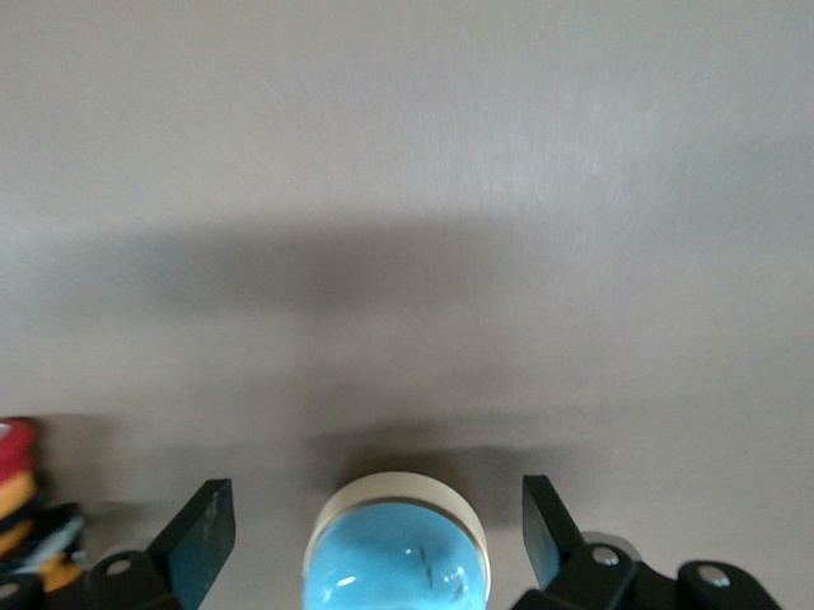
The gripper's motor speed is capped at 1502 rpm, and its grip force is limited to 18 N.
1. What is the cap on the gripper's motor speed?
The motor speed is capped at 1502 rpm.
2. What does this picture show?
It shows a gripper's two black fingers on either side of a glossy blue object with a cream rim, against a pale grey surface.
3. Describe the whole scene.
A plain, pale grey surface with soft shadows fills most of the view. At the bottom, a rounded, shiny blue object with a cream rim sits between two black gripper fingers. At the lower left edge there is part of something with red, orange and black on it.
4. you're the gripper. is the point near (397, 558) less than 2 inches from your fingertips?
yes
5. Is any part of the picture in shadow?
Yes, there are soft dark shadows on the pale surface.
